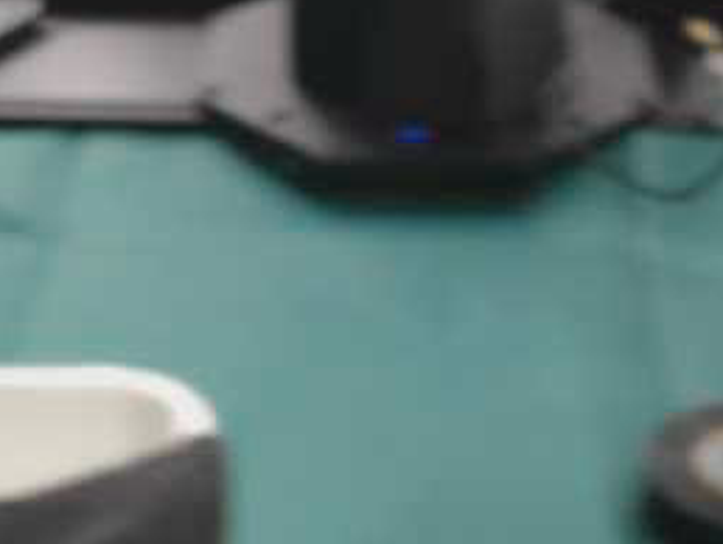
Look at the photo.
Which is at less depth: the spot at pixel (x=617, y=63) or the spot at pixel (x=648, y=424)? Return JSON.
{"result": "spot at pixel (x=648, y=424)"}
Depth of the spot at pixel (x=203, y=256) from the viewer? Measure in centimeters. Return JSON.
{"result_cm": 73.2}
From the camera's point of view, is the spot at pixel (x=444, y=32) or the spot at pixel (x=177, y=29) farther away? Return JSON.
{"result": "spot at pixel (x=177, y=29)"}
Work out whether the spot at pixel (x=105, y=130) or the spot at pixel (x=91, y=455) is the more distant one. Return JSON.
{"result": "spot at pixel (x=105, y=130)"}
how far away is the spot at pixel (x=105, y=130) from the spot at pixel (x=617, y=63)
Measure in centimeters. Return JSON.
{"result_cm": 24.7}
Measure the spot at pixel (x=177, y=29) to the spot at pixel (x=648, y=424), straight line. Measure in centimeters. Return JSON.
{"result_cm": 41.0}
